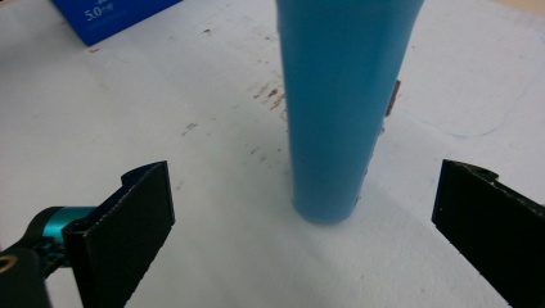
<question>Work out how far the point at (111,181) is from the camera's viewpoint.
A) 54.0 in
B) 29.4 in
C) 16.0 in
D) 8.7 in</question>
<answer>D</answer>
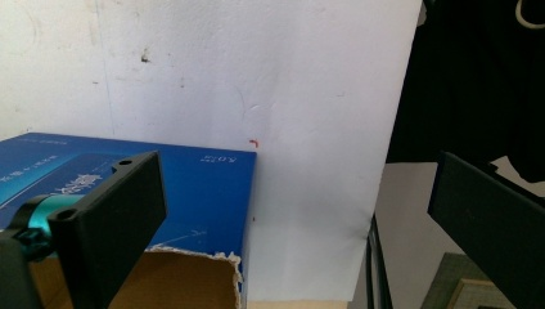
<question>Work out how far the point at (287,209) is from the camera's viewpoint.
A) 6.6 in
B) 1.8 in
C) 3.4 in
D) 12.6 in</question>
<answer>D</answer>
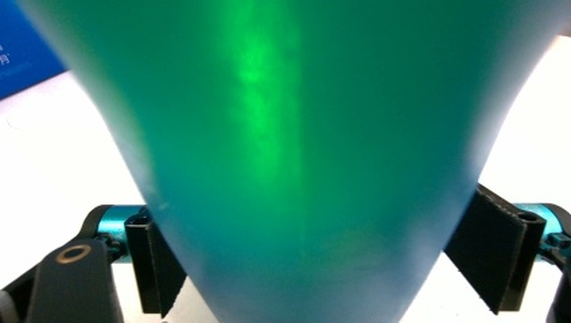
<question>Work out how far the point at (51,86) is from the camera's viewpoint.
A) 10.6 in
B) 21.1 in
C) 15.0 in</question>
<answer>A</answer>
